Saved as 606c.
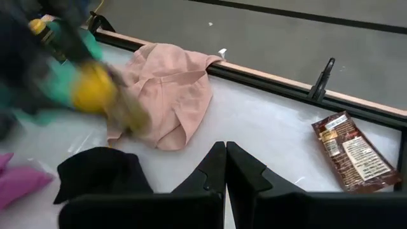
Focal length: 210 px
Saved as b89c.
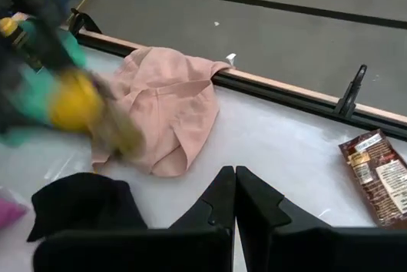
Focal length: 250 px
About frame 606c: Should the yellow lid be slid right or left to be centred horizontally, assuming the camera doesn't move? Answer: Right.
